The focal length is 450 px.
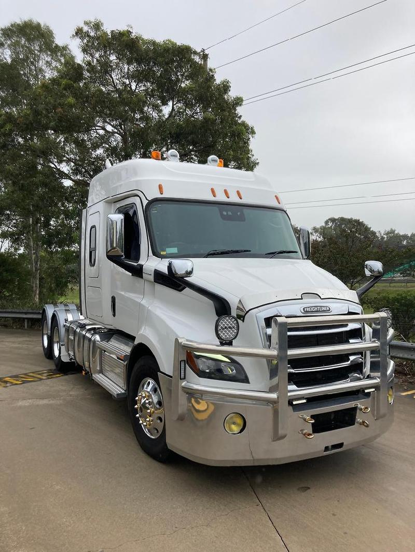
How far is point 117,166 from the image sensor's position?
5629 mm

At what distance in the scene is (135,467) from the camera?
3.99m

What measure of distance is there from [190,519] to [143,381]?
136 cm

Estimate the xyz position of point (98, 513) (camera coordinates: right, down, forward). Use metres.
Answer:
(-0.78, 1.72, 3.23)

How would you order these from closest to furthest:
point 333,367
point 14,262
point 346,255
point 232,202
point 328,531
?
point 328,531
point 333,367
point 232,202
point 346,255
point 14,262

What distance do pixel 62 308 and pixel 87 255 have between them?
6.68ft

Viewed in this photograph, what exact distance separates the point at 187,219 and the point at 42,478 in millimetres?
2762

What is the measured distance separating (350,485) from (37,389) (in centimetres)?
479

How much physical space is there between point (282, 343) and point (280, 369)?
0.19m

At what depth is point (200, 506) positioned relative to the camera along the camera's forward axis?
3363 mm

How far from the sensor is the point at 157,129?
13.2 m

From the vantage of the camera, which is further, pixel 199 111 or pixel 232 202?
pixel 199 111

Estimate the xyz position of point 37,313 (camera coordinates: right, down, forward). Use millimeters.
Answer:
(-5386, 1172, 14164)

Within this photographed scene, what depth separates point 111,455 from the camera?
4246 mm

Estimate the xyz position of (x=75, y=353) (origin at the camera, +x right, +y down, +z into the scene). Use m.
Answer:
(-1.93, 1.14, 6.58)

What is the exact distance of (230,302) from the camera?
3600 mm

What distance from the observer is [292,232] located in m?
5.41

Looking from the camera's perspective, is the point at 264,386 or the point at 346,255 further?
the point at 346,255

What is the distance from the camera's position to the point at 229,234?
484 centimetres

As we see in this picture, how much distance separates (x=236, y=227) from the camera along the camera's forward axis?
4934 mm

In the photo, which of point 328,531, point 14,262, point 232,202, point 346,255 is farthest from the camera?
point 14,262

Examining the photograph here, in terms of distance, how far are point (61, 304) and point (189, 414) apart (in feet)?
19.5
